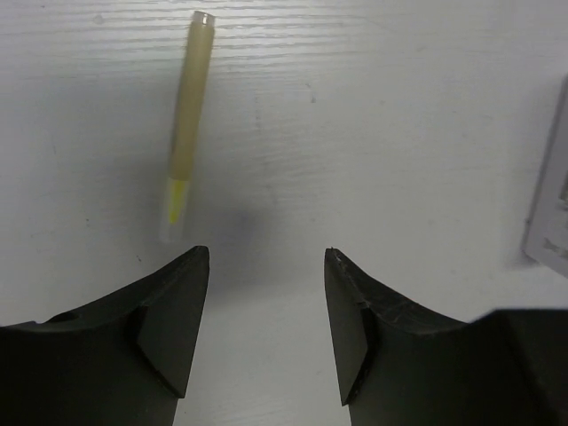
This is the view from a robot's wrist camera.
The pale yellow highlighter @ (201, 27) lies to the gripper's left.
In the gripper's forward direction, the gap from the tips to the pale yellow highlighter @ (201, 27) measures 0.098 m.
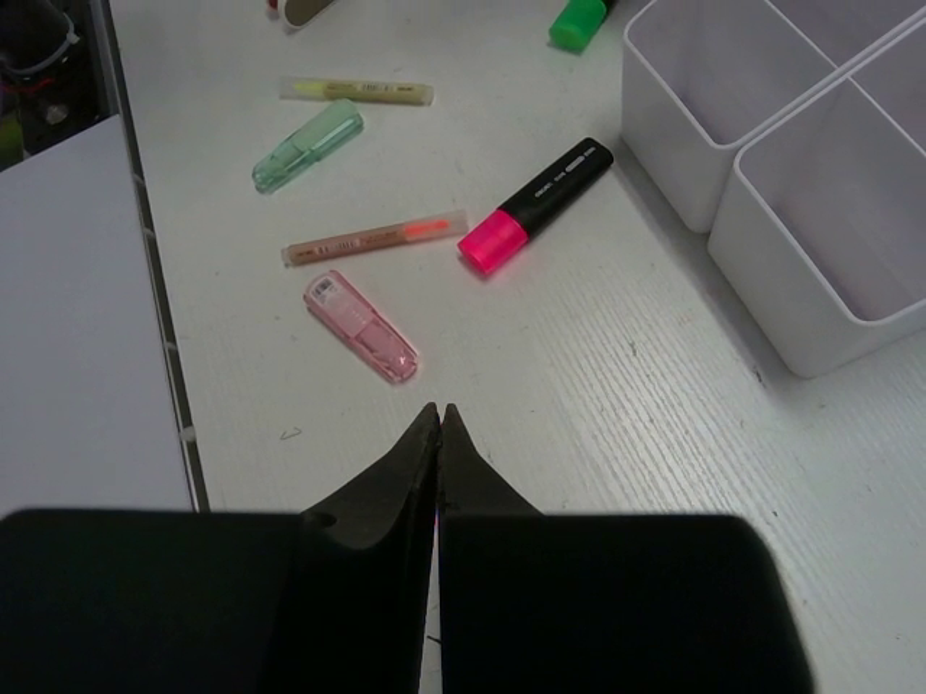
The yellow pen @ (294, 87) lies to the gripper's left.
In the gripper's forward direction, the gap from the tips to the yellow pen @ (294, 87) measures 0.330 m.
